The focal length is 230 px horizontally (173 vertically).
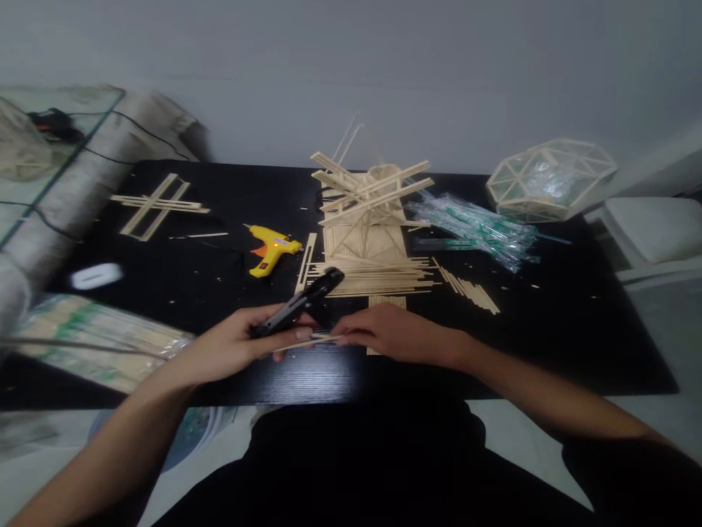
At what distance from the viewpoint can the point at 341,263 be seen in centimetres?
41.8

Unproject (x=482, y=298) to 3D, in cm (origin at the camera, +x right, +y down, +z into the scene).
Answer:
(23.3, 8.1, 39.0)

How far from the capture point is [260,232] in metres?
0.45

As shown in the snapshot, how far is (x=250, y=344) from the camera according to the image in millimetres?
232

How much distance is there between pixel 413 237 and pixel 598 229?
1.45 metres

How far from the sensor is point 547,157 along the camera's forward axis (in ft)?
1.12

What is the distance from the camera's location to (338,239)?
17.59 inches

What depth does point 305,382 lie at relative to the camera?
0.52 meters

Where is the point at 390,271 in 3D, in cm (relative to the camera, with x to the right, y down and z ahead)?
(7.2, 1.9, 40.5)

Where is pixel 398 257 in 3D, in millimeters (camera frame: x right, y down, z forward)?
(90, -15, 423)

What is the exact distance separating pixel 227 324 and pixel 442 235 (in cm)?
40.4

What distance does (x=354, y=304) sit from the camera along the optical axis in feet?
1.31

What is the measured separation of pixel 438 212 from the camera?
45.4cm

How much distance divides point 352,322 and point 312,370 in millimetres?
350

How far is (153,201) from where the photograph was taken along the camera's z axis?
456 millimetres
